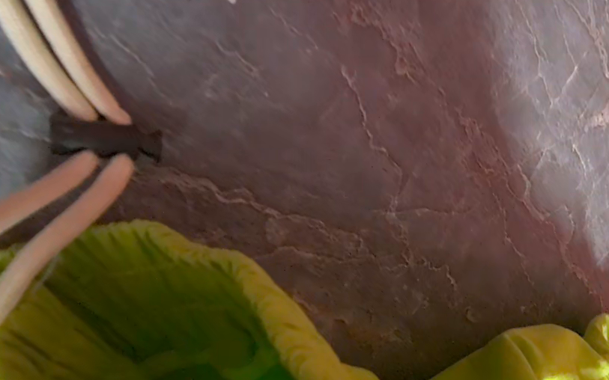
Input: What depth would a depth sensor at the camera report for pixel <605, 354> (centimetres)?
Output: 28.3 cm
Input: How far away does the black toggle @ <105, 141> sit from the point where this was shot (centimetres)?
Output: 15.6 cm
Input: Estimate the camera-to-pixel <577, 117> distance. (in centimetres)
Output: 23.3 cm
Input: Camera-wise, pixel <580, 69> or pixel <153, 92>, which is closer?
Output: pixel <153, 92>
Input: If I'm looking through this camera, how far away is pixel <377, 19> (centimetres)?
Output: 17.4 cm
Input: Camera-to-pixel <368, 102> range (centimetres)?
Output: 18.3 cm
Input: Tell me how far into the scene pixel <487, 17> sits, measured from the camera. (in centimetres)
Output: 19.1 cm
